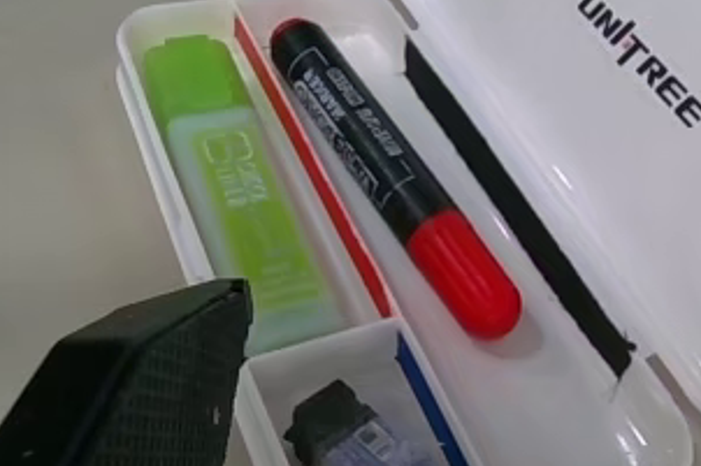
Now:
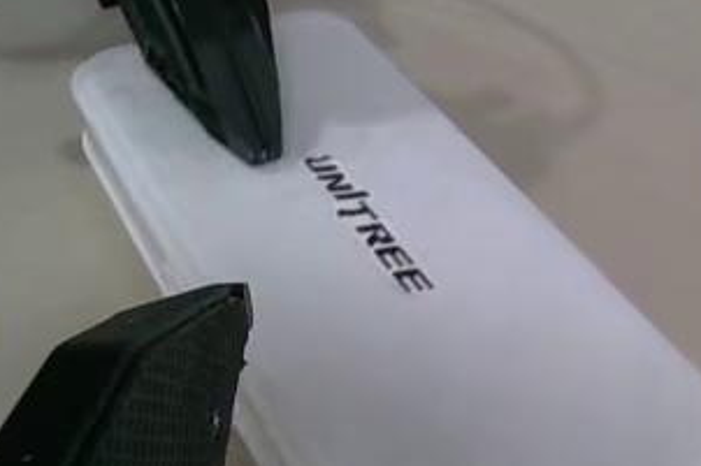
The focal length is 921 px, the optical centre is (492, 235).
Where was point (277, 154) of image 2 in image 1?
moved
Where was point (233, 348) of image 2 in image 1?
on the gripper
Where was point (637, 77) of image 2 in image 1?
hidden
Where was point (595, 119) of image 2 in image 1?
hidden
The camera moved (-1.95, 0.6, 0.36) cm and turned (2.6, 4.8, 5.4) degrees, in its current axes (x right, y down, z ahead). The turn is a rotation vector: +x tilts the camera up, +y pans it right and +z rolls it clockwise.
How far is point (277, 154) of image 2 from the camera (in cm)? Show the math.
Match in image 1: it moved, so can't triangulate
Depth by eye: about 23.3 cm
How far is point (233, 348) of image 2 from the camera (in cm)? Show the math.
Match in image 1: it moves with the camera, so can't triangulate
Depth by eye: about 9.9 cm
